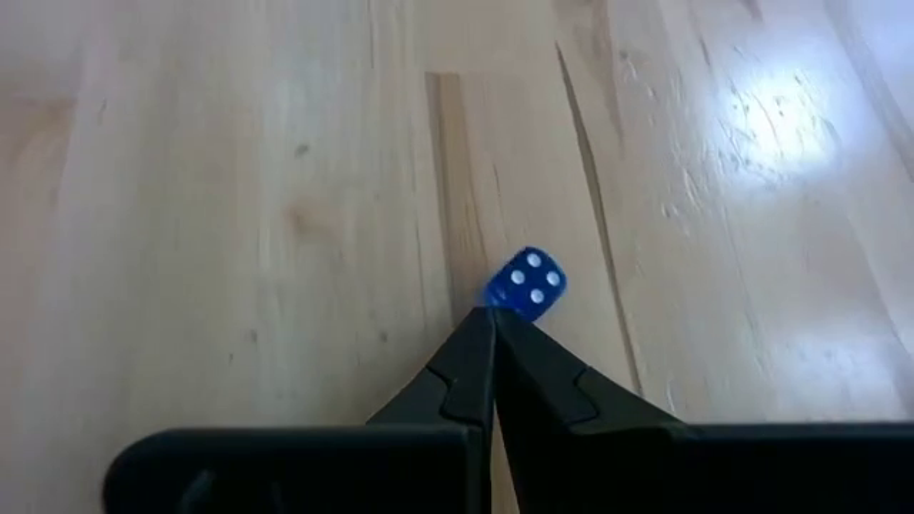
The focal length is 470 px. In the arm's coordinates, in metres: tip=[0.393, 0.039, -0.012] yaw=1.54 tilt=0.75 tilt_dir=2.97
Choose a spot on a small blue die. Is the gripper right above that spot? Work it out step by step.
Small blue die: pixel (524, 287)
Where the gripper would land: (496, 337)
Offset right in the image ≈ 0.005 m
Offset up in the image ≈ 0.009 m
Image right, in the arm's axes = (cos(yaw), sin(yaw)) = (cos(1.54), sin(1.54)) = (0.031, 1.000)
Image up, in the arm's axes = (-sin(yaw), cos(yaw)) = (-1.000, 0.031)
Move = offset right · image right + offset up · image up = 0.005 · (0.031, 1.000) + 0.009 · (-1.000, 0.031) = (-0.009, 0.005) m
New position = tip + move = (0.393, 0.039) + (-0.009, 0.005) = (0.384, 0.044) m
Length of the move = √((-0.009)² + 0.005²) = 0.010 m
Lined up (within 0.02 m)? 0.010 < 0.02, so yes
